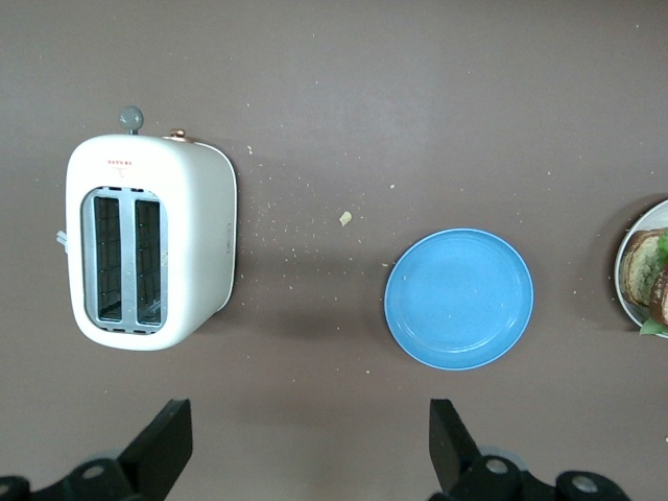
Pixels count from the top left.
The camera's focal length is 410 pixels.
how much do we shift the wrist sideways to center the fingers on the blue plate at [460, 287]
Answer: The arm's lateral step to align the jaws with the blue plate at [460, 287] is 17.9 cm to the right.
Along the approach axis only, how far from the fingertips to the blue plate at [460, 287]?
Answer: Projected onto the approach axis, the distance from the fingertips to the blue plate at [460, 287] comes to 39.0 cm.
